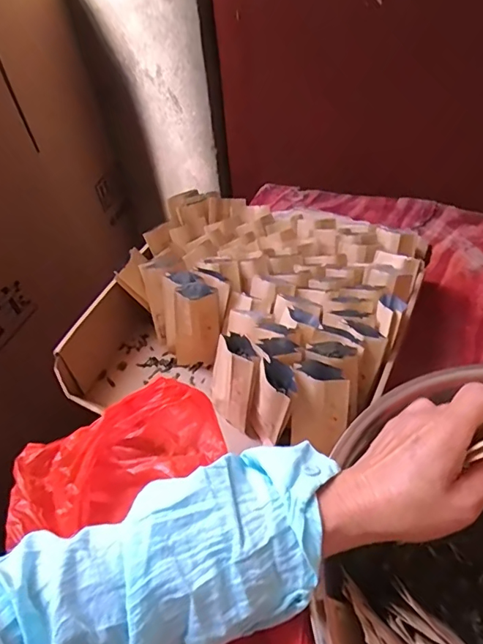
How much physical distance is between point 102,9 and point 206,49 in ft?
0.61

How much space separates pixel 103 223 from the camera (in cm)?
99.5

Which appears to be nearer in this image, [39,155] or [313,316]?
[313,316]

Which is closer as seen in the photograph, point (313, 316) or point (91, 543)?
point (91, 543)

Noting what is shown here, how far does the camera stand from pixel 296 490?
12.25 inches

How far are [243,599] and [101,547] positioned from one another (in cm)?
9.4

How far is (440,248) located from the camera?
2.139 ft

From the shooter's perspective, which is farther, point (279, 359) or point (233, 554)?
point (279, 359)

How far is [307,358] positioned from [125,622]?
9.80 inches

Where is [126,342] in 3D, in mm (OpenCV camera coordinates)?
(-144, 26, 587)

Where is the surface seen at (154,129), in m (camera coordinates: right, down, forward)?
(-0.162, -0.357, 0.876)

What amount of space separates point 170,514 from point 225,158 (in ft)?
2.26

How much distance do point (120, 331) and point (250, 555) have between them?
35.2 cm

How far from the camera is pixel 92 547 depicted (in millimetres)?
297

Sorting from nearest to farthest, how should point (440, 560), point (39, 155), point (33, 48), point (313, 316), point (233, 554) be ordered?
1. point (233, 554)
2. point (440, 560)
3. point (313, 316)
4. point (39, 155)
5. point (33, 48)

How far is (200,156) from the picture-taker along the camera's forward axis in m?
0.86

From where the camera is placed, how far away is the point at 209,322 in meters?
0.51

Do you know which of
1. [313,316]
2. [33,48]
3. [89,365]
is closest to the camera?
[313,316]

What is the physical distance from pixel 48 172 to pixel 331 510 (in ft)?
2.43

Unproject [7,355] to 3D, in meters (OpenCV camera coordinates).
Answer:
(-0.396, 0.056, 0.798)

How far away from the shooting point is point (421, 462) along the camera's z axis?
0.30 m

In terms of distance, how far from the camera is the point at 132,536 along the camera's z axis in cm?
29.5

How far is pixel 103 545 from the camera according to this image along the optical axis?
300mm
